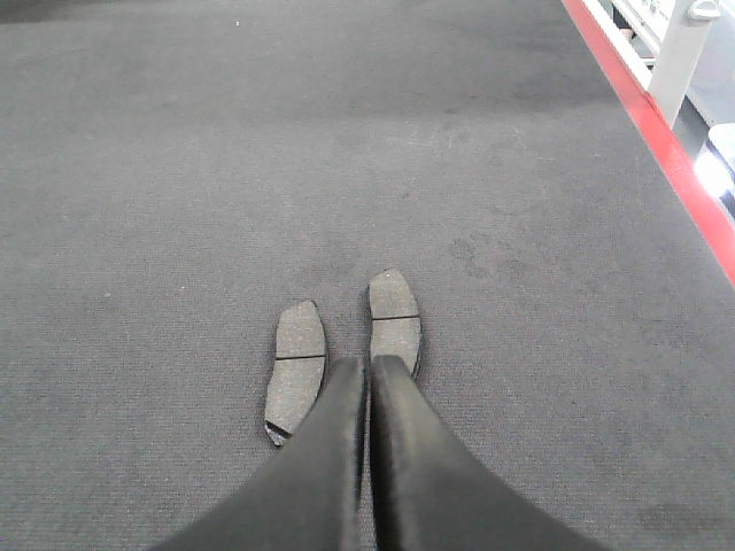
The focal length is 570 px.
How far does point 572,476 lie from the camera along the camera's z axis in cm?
31.8

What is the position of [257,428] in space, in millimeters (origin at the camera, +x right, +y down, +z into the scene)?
(-65, 105, 346)

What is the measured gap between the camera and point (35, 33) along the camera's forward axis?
2.551ft

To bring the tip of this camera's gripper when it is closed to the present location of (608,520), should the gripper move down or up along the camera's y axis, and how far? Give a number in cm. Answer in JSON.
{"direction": "down", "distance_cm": 11.0}

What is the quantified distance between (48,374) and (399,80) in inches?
18.20

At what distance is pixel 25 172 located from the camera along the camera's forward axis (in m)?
0.544

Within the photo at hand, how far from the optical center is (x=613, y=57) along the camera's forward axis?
672 millimetres

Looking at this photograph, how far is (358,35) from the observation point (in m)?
0.740

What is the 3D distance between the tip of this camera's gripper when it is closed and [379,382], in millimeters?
18

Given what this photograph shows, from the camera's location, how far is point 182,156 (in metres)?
0.555

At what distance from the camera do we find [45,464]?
33.5 cm

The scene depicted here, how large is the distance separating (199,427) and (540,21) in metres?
0.665

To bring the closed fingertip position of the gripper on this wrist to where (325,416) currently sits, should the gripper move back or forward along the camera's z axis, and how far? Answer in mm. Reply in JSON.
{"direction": "back", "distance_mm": 30}

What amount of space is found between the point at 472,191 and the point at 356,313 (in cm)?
17.2

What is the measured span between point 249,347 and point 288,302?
0.046 metres

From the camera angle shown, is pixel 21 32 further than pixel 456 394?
Yes

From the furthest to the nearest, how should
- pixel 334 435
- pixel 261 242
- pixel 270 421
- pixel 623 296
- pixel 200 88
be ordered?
1. pixel 200 88
2. pixel 261 242
3. pixel 623 296
4. pixel 270 421
5. pixel 334 435

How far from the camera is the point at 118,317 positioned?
412mm

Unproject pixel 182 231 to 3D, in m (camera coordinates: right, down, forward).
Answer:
(-0.153, -0.021, 0.476)

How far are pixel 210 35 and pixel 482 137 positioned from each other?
0.414 meters

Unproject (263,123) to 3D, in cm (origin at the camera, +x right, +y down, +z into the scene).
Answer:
(-10.6, -13.9, 59.5)

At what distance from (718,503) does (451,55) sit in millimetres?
547

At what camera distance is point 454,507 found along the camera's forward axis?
0.218 feet

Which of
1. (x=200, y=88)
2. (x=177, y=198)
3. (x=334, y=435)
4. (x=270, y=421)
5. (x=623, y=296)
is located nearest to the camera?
(x=334, y=435)

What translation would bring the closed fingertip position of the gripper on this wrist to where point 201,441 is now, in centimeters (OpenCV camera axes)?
(-9.8, 8.1, 22.1)

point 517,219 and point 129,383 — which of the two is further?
point 517,219
